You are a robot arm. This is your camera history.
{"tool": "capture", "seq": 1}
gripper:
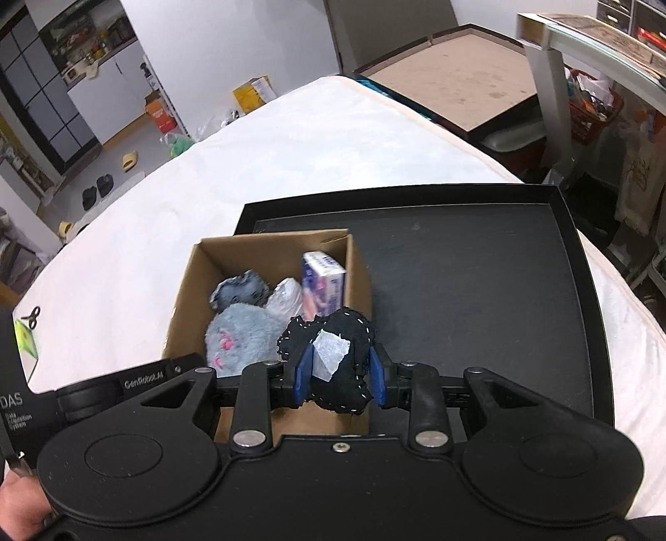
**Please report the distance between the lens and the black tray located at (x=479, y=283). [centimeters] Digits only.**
30.7

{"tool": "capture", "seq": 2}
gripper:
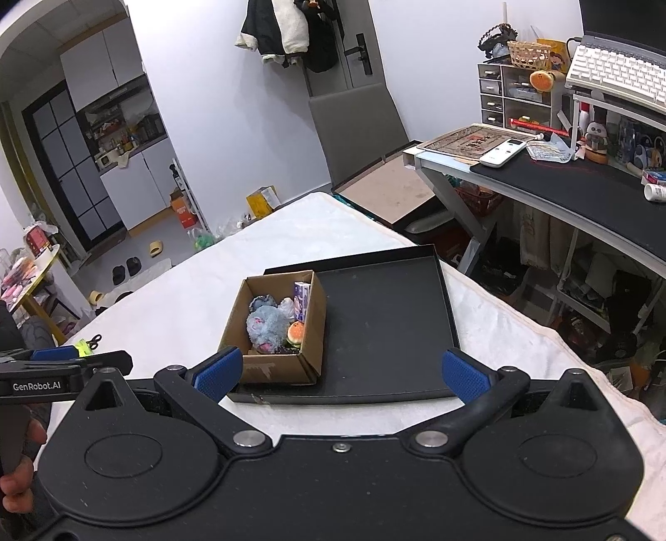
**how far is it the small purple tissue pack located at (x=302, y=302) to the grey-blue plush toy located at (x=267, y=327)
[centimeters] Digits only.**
7.9

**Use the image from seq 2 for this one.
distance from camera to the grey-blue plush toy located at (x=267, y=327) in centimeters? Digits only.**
54.3

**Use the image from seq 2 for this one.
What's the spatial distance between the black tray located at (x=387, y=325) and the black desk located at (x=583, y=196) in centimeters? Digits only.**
43.0

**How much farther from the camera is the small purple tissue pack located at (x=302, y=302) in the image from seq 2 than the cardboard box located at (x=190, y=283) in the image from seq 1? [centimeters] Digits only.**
30.4

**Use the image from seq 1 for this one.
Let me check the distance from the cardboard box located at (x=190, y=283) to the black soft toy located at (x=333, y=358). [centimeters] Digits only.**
19.4

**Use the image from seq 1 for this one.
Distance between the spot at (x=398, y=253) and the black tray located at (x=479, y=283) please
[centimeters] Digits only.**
9.6

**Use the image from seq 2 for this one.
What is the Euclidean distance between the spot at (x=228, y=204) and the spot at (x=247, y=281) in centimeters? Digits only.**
139.5

